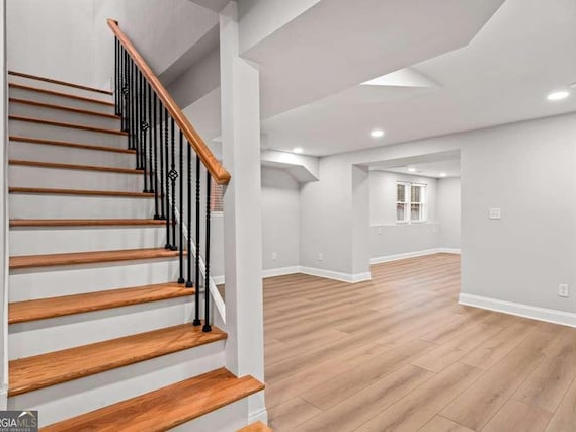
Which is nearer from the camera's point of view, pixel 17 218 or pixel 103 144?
pixel 17 218

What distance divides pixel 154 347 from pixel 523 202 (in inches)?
165

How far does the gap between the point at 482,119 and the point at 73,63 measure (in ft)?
16.7

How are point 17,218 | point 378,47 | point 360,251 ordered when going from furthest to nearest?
1. point 360,251
2. point 17,218
3. point 378,47

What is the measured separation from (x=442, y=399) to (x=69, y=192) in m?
2.86

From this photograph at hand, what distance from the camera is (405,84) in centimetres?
267

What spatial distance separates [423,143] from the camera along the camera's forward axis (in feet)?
15.4

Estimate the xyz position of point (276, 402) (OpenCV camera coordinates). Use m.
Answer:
(-0.07, 1.22, 2.07)

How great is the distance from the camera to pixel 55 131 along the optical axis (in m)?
2.72

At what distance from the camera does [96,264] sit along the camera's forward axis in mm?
1839

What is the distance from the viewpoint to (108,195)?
2316mm

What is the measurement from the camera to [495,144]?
3937 millimetres

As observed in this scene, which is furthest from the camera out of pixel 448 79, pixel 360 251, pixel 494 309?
pixel 360 251

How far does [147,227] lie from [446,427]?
2.29 m

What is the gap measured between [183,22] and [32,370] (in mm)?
2219

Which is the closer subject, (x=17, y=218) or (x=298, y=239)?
(x=17, y=218)

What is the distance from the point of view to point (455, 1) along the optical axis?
125 centimetres

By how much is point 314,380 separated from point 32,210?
2236 millimetres

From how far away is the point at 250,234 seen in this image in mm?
1792

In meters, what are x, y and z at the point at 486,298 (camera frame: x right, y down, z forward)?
(2.57, 1.08, 3.98)

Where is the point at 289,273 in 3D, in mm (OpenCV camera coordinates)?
(29, 1190, 6463)

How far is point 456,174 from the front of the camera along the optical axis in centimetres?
875

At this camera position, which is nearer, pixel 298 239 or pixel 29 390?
pixel 29 390
